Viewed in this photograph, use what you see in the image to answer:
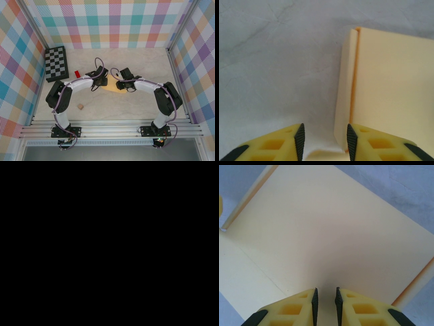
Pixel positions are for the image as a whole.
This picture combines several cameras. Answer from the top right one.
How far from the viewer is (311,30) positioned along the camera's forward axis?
148mm

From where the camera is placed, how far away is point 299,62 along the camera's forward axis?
0.473ft

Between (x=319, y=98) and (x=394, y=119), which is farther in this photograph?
(x=319, y=98)

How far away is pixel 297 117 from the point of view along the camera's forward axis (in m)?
0.141

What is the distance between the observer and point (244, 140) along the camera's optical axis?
0.133 metres

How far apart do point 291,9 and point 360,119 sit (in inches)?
5.36

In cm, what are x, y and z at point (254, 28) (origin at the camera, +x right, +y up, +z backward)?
(-7.5, 5.6, -14.0)

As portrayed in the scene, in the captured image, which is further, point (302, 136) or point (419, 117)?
point (419, 117)

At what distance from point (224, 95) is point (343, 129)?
4.83 inches

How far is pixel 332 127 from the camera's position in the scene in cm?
14.4

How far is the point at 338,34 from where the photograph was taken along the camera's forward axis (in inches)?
5.97

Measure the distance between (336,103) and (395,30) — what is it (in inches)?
4.52

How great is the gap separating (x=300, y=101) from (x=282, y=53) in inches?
2.21

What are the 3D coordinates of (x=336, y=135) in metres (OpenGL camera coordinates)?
(0.012, -0.055, -0.132)

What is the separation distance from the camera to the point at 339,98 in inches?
5.55

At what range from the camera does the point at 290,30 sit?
0.145 meters

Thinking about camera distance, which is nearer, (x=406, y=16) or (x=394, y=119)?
(x=394, y=119)

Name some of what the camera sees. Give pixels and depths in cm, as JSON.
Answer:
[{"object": "paper box", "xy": [390, 84], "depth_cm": 11.7}]
